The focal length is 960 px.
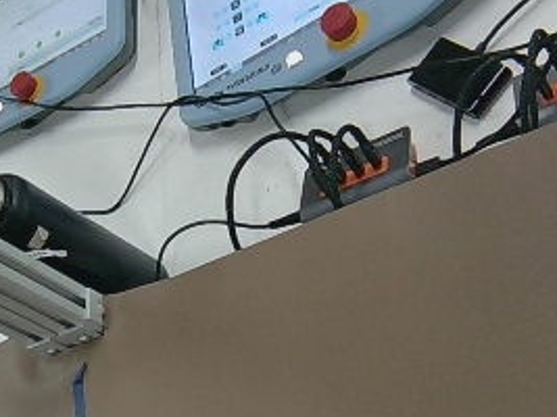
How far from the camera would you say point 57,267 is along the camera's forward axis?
0.73 meters

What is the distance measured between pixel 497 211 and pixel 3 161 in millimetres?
649

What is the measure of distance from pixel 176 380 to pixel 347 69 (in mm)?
313

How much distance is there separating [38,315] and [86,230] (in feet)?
0.37

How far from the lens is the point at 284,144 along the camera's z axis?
2.768ft

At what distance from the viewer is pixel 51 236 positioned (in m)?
0.72

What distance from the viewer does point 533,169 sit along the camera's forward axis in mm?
583

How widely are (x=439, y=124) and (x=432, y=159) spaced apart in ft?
0.17

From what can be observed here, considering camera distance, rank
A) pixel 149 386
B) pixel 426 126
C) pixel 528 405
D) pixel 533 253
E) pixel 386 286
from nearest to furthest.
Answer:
pixel 528 405 < pixel 533 253 < pixel 386 286 < pixel 149 386 < pixel 426 126

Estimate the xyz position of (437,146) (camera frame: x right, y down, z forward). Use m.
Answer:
(0.119, -0.045, 0.755)

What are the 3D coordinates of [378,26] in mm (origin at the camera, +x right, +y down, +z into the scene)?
(78, -144, 800)

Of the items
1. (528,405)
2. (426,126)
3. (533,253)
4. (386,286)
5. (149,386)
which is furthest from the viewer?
(426,126)

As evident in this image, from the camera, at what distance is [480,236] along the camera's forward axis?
581mm

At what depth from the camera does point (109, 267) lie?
0.78m

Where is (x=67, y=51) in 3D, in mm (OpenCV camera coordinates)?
(-223, -166, 1032)

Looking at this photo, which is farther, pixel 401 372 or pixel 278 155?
pixel 278 155

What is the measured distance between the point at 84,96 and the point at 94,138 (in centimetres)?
6.1

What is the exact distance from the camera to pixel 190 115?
34.71 inches

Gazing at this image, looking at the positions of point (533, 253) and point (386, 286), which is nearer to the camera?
point (533, 253)

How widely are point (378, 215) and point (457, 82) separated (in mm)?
179

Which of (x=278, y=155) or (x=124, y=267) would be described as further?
(x=278, y=155)

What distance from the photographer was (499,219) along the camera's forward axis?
0.58m

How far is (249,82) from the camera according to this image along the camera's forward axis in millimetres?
858
